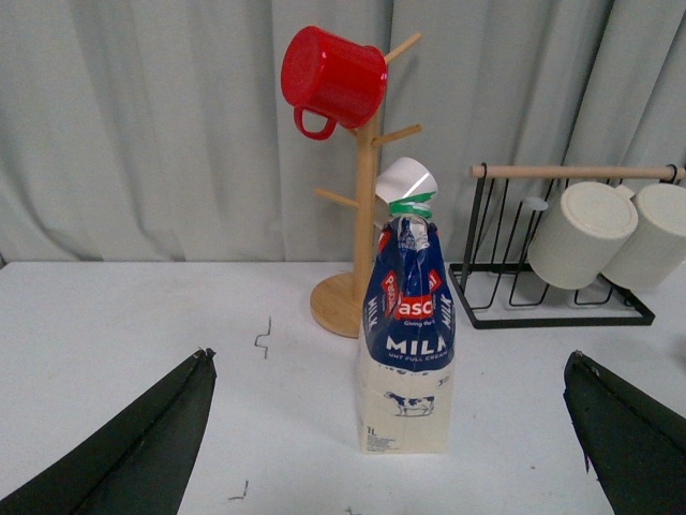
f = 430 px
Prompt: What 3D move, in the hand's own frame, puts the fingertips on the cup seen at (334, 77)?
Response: left: 1.5 centimeters, then up: 2.7 centimeters, then forward: 29.8 centimeters

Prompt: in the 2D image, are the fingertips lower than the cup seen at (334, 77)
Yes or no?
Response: yes

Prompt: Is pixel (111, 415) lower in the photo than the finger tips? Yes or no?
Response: yes

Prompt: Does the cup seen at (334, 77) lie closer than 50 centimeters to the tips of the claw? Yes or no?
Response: yes

